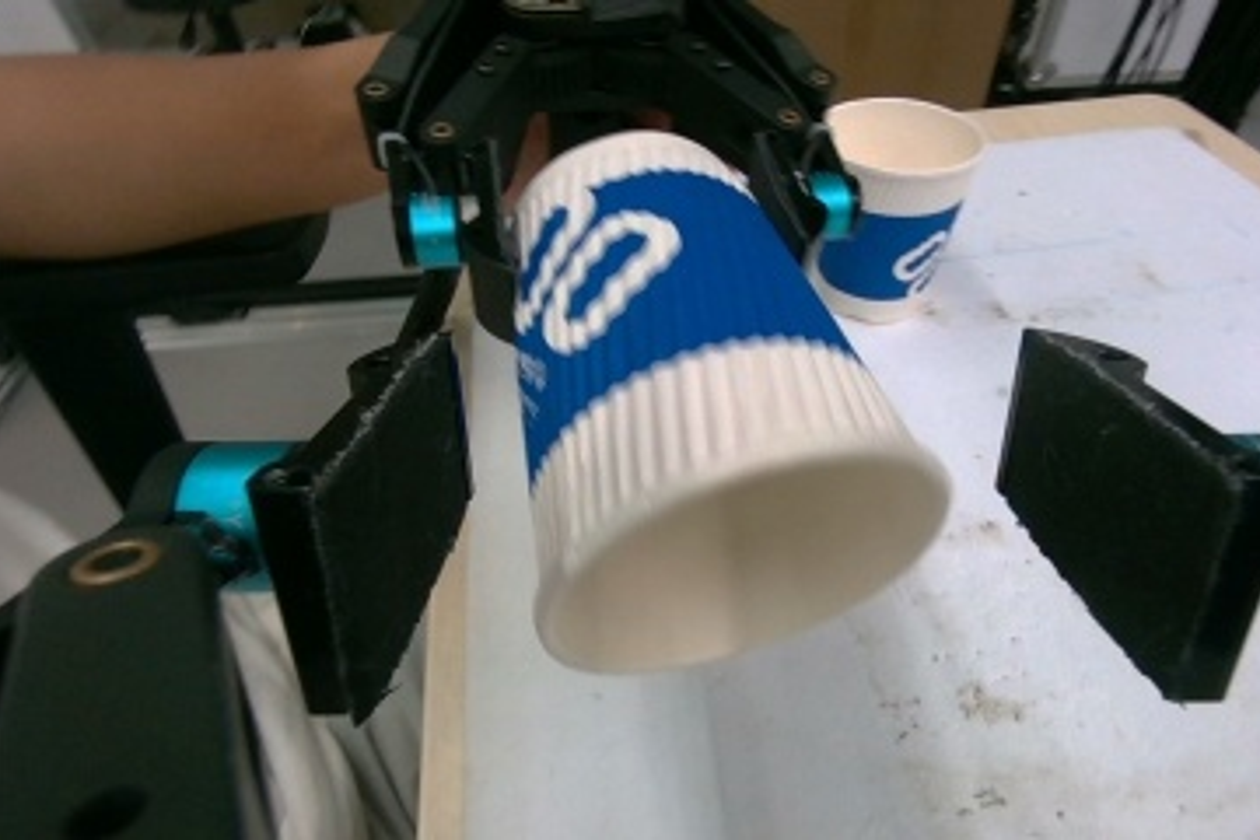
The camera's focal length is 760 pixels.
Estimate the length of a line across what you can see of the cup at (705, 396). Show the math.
Physical size ≈ 5.6 cm
Endpoints: (524, 410), (873, 384)
Size in pixels = √((873 − 524)² + (410 − 384)²) = 350 px
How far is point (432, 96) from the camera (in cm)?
18.0
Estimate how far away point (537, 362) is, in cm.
12.9
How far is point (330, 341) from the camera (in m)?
1.474
